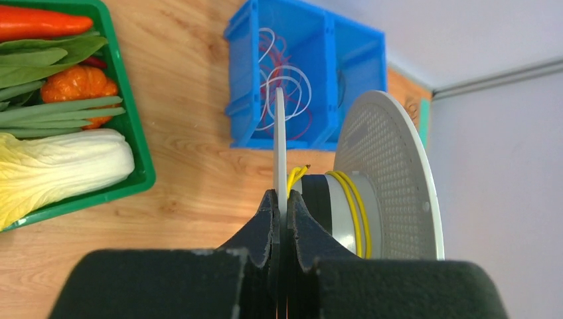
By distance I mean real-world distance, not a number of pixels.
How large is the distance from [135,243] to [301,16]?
1.468ft

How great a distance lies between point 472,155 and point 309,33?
1.983 ft

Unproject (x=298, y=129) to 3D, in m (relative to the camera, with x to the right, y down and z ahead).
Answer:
(0.022, -0.062, 0.550)

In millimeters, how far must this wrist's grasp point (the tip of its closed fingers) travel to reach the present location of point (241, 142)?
311

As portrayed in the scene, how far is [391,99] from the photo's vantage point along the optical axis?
152mm

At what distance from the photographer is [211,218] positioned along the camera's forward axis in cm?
48.0

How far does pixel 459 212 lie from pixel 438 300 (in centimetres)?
92.2

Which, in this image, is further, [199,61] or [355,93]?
[355,93]

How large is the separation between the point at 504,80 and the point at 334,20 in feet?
1.870

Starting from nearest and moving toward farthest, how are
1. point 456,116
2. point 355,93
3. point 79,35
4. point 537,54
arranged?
point 79,35 → point 355,93 → point 537,54 → point 456,116

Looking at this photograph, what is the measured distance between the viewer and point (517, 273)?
0.679m

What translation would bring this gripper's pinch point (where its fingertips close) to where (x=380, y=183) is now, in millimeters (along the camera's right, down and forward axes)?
(55, -5, 14)

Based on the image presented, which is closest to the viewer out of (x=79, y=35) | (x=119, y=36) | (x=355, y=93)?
(x=79, y=35)

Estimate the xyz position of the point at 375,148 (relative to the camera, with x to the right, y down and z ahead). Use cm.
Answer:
(5.2, -0.8, 16.9)

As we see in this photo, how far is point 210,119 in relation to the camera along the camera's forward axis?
1.595 feet

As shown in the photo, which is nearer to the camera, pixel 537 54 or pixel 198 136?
pixel 198 136

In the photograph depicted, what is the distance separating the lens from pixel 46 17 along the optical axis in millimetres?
311

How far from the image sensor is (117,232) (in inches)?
15.89

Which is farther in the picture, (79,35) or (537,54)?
(537,54)

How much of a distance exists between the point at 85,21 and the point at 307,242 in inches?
15.70

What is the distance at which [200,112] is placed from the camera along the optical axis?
0.478 metres

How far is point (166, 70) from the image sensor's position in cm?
45.0

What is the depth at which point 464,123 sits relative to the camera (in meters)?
0.845

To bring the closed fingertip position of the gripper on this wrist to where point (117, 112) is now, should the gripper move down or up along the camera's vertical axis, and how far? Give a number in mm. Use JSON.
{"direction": "up", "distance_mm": 80}

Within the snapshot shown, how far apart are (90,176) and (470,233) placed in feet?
2.865

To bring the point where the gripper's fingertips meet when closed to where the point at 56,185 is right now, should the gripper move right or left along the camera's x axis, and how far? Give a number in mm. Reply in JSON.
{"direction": "left", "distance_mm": 248}

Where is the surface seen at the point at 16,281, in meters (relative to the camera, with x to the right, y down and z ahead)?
(-0.326, 0.144, 0.343)
